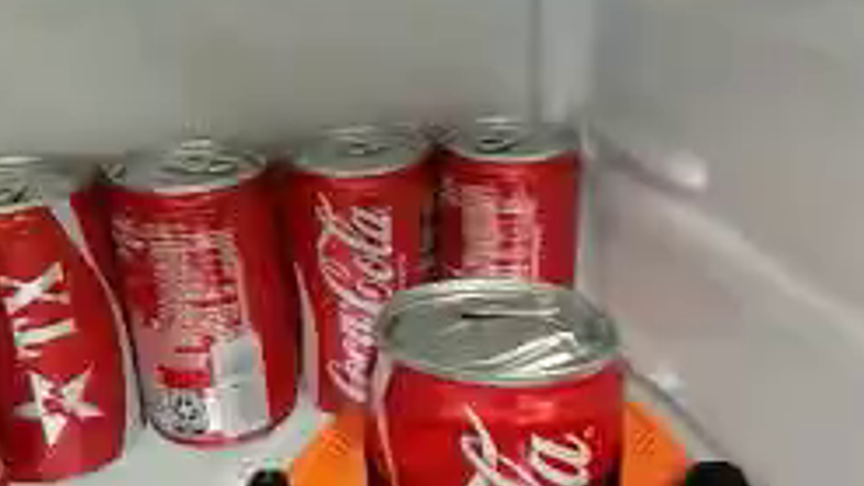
(1) For this image, determine the depth of the red drink can located at 208,295. No need to be exact. Reply in plain English.
Solution: 0.28 m.
(2) In the real world, how wide is the red drink can located at 208,295? No need to be exact. Reply in plain English.
Solution: That'd be about 0.05 m.
(3) What's the biggest dimension of the red drink can located at 208,295? No need to be exact. Reply in plain English.
Solution: I'd put the red drink can located at 208,295 at 0.11 m.
